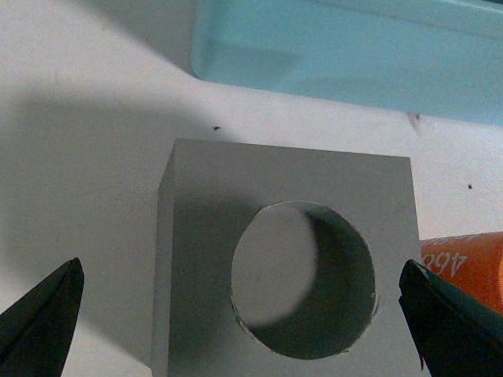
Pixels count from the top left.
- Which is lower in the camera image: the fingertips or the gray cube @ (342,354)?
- In the camera image, the gray cube @ (342,354) appears lower than the fingertips.
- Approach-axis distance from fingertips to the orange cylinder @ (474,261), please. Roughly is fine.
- I'd say 4 centimeters.
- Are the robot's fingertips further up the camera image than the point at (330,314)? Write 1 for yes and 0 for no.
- 1.
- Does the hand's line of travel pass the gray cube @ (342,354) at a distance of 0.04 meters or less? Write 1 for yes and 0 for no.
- 0
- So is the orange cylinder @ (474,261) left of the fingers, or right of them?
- I'd say right.
